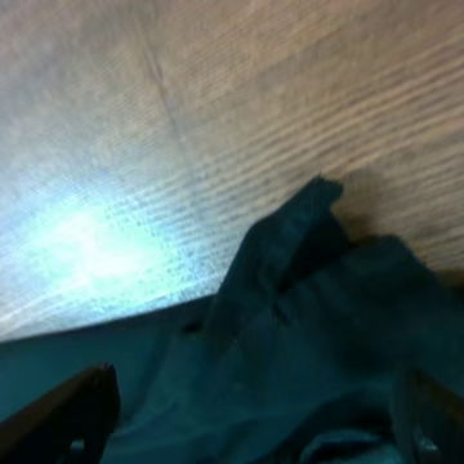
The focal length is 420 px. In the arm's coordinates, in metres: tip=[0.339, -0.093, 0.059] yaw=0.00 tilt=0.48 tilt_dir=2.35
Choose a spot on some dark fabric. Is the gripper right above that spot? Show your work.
Dark fabric: pixel (262, 367)
Spot straight below the gripper: (300, 326)
Gap right in the picture: about -0.013 m
Gap up in the picture: about -0.016 m
Picture right, in the arm's axes = (cos(yaw), sin(yaw)) = (cos(0.00), sin(0.00)) = (1.000, 0.000)
Picture up, in the arm's axes = (-sin(yaw), cos(yaw)) = (0.000, 1.000)
Move = gap right * picture right + gap up * picture up = -0.013 * (1.000, 0.000) + (-0.016) * (0.000, 1.000) = (-0.013, -0.016) m
New position = tip + move = (0.339, -0.093) + (-0.013, -0.016) = (0.326, -0.109) m
Distance to move = sqrt((-0.013)^2 + (-0.016)^2) = 0.021 m
Lined up (within 0.02 m)? 0.021 >= 0.02, so no
